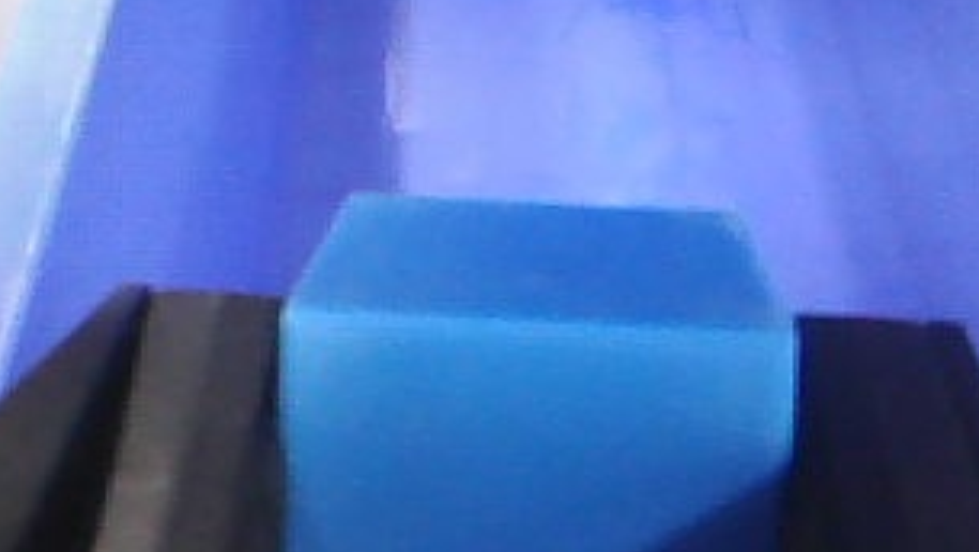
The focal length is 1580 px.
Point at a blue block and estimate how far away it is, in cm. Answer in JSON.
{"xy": [544, 396], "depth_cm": 10.0}
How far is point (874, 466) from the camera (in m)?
0.092
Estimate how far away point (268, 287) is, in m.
0.455
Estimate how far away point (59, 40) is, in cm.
30.6
